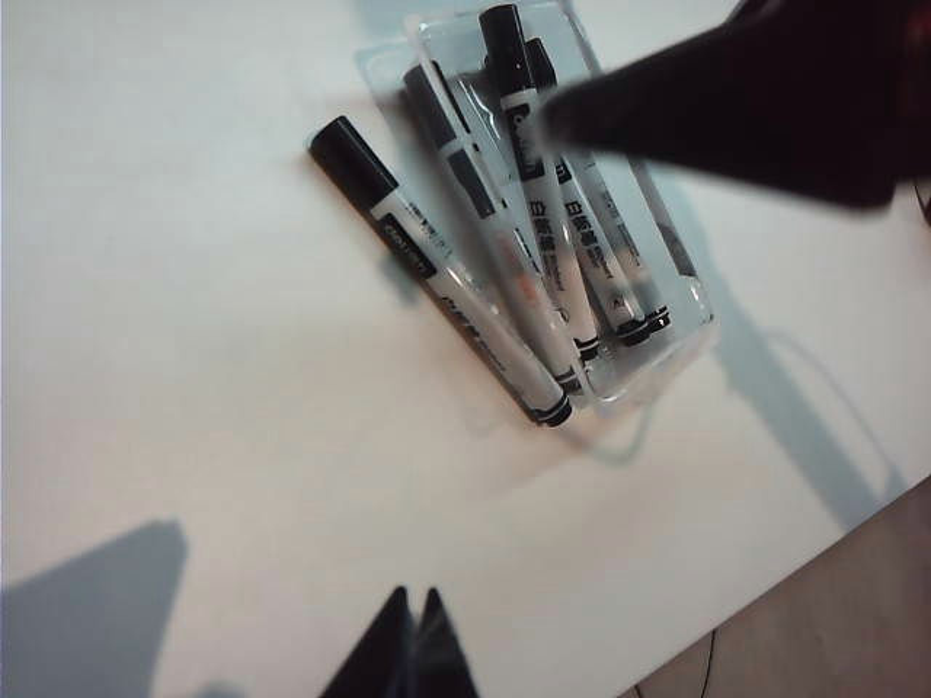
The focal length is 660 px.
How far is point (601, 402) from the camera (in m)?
0.30
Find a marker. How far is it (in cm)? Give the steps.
Pixel: (338, 149)
Opposite edges: (323, 130), (560, 423)
Apparent span = √((560 − 323)² + (423 − 130)²) = 377 px
True span ≈ 14.2 cm
Depth = focal length × true span ÷ apparent span = 660 × 14.2 ÷ 377 = 24.9 cm
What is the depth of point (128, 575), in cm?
18.2
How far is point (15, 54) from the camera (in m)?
0.19
